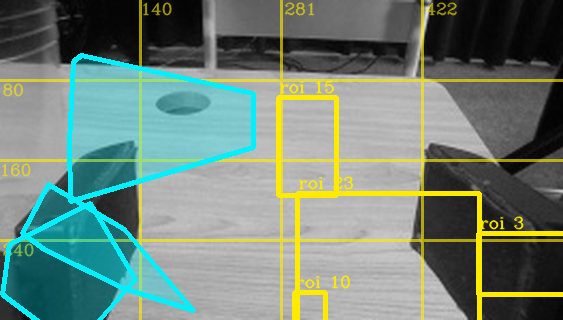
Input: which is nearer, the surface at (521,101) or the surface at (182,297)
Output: Looks like the surface at (182,297).
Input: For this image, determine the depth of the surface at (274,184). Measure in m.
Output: Depth: 0.32 meters.
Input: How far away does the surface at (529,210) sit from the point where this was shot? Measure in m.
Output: Roughly 0.08 meters from the viewpoint.
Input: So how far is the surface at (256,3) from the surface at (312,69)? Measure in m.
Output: Close to 0.50 meters.
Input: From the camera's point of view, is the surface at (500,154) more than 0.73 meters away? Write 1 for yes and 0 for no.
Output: 1
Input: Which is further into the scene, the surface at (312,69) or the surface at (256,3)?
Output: The surface at (312,69), it's more distant.
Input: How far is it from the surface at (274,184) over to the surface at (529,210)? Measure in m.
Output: About 0.25 meters apart.
